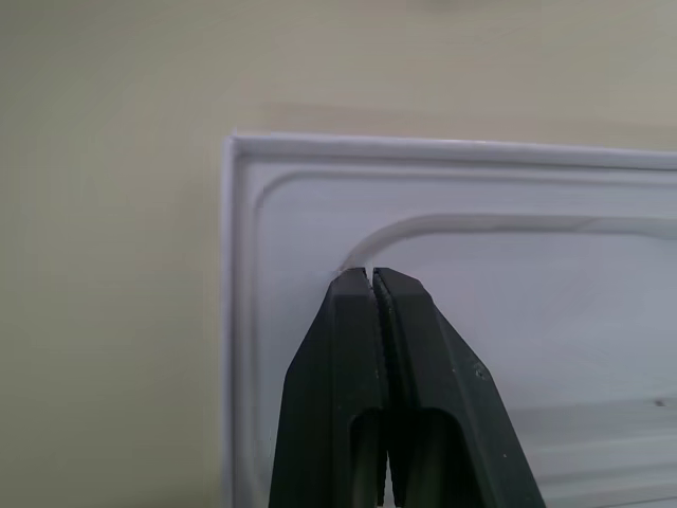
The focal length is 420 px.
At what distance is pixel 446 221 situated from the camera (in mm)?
108

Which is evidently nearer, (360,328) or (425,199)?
(360,328)

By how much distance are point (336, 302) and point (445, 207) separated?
48mm

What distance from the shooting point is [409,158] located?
10.6cm

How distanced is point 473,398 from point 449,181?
0.062m

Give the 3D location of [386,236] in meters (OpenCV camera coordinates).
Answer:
(0.013, -0.004, 0.105)

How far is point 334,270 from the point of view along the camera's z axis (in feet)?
0.335

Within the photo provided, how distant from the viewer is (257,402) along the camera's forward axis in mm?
92

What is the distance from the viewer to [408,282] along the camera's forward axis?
0.084 meters

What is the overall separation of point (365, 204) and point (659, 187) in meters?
0.085

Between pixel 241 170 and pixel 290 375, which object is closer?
pixel 290 375

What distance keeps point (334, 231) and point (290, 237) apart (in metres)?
0.011

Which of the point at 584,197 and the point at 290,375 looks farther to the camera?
the point at 584,197

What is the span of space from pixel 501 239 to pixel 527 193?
14mm

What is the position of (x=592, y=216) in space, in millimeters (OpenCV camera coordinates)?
(71, -10, 113)

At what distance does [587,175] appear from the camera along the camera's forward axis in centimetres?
11.4

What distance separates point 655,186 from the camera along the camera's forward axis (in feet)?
0.380

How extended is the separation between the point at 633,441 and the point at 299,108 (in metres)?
0.123

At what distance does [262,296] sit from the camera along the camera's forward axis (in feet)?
0.319

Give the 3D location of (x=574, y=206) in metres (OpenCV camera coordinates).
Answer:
(0.066, -0.013, 0.113)

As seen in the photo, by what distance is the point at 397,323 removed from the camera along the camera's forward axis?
0.229ft
